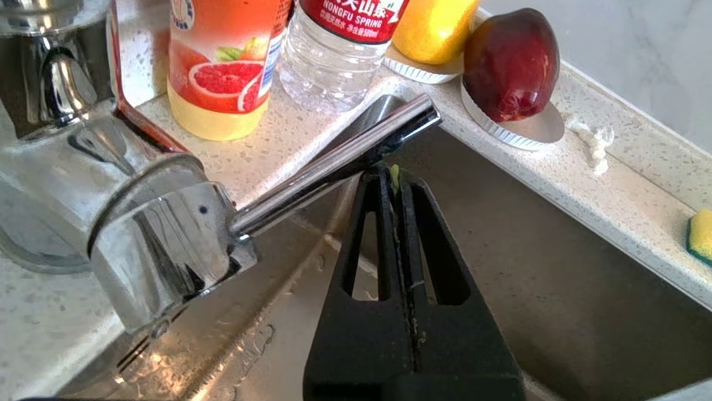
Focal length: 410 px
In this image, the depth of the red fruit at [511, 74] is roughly 33.5 cm.
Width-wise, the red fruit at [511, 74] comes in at 7.9 cm.
